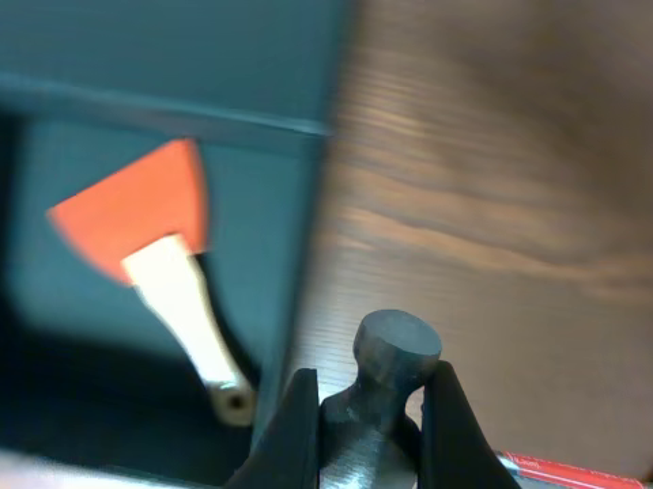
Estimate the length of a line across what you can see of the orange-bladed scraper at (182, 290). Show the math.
True span: about 17.7 cm
Opposite edges: (117, 173), (252, 413)
Span in pixels = sqrt((252 - 117)^2 + (413 - 173)^2) = 275 px
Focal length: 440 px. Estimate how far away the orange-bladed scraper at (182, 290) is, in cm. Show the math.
Distance = focal length * true span / span in pixels = 440 * 17.7 / 275 = 28.3 cm
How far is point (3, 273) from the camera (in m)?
0.290
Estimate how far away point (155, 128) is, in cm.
26.3
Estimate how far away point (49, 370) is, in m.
0.293
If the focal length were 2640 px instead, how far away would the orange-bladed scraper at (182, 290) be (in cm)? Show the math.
Distance = focal length * true span / span in pixels = 2640 * 17.7 / 275 = 169.9 cm
